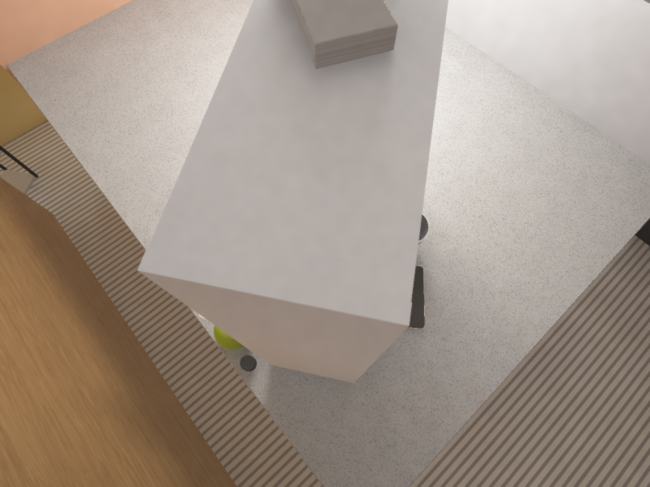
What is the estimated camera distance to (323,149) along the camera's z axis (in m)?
0.282

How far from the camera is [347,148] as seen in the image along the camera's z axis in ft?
0.924

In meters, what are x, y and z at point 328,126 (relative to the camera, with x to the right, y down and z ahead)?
(0.003, -0.090, 0.290)

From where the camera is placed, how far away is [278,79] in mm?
310

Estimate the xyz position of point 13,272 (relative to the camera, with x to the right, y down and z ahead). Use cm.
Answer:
(-77.8, 7.2, 95.0)

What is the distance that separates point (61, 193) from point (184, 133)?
3.380ft

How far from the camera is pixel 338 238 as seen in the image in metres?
0.253

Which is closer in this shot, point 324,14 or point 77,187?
point 324,14

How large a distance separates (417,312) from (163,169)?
725 millimetres

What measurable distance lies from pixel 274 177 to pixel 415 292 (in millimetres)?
633

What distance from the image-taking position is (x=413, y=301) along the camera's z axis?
0.831 m

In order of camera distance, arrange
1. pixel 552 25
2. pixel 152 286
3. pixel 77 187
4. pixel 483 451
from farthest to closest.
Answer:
pixel 77 187, pixel 152 286, pixel 483 451, pixel 552 25

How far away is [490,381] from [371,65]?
693mm

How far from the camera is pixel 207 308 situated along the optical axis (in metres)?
0.323

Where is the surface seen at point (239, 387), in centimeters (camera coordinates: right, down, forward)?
(-30.6, 51.5, 135.8)

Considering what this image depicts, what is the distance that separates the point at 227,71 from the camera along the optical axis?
314 mm

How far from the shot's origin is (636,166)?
3.182ft

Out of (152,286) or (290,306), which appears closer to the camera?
(290,306)

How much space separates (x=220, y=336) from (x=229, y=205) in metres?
0.546

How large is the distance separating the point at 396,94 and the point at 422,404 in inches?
25.45

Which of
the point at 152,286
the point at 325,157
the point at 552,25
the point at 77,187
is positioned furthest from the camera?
the point at 77,187

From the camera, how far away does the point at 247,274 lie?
243 mm
